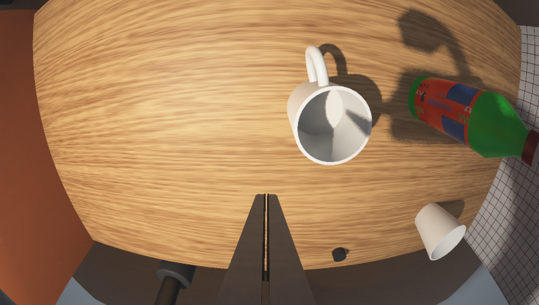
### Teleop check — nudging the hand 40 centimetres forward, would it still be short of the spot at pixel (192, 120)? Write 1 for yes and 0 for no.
0

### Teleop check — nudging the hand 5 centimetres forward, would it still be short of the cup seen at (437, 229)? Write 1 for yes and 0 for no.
1

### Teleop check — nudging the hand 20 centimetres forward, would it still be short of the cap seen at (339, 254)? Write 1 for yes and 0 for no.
0

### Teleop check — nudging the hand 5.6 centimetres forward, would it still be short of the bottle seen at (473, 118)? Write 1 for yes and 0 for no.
0

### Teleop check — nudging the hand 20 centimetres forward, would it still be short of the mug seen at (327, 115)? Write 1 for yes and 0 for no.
0

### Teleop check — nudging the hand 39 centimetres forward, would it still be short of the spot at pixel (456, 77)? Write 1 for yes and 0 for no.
0

